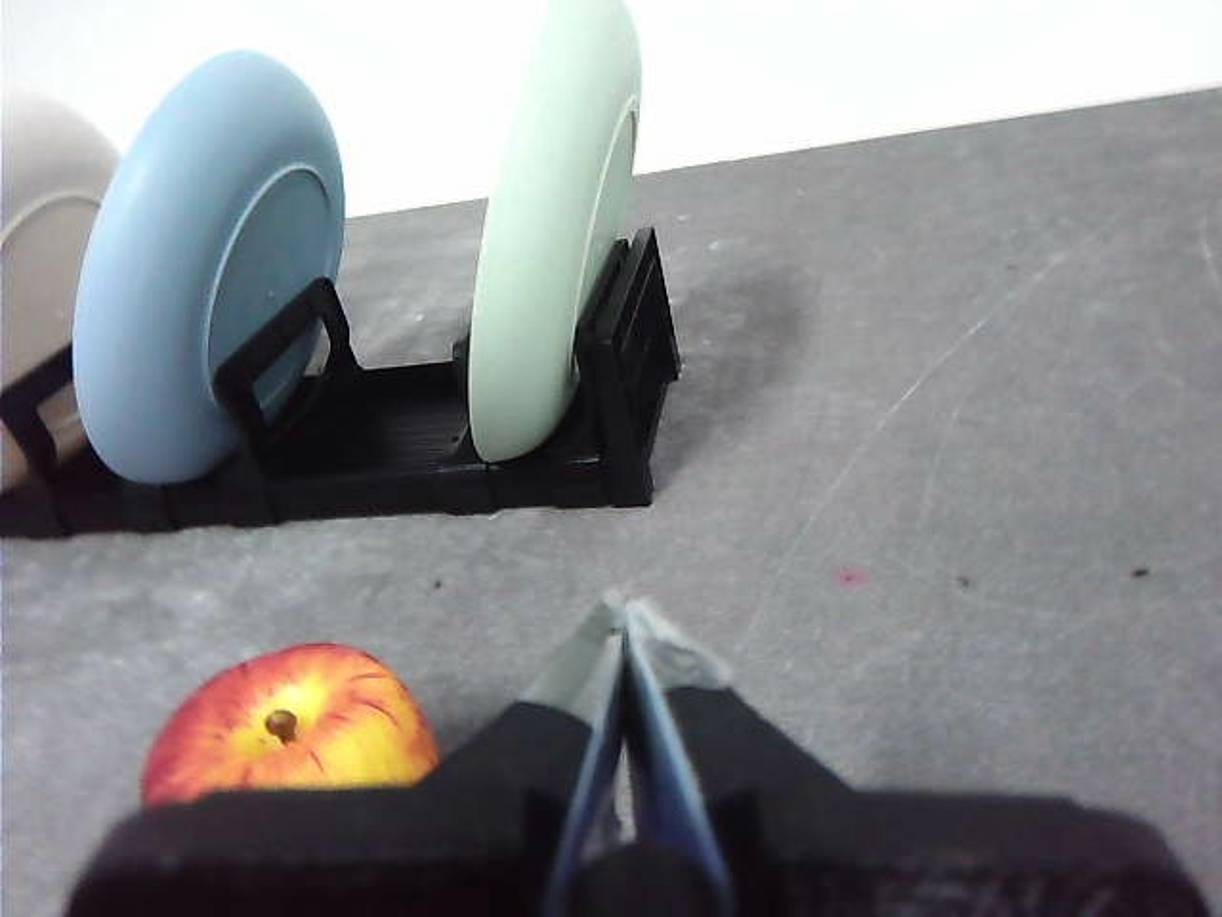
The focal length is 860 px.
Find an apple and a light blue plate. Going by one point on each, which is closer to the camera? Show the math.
Apple: pixel (312, 715), depth ≈ 21.6 cm
Light blue plate: pixel (218, 224), depth ≈ 33.6 cm
Compare the depths: 21.6 < 33.6
Closer: apple
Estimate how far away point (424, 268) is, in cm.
67.9
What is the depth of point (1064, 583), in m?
0.28
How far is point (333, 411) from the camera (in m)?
0.46
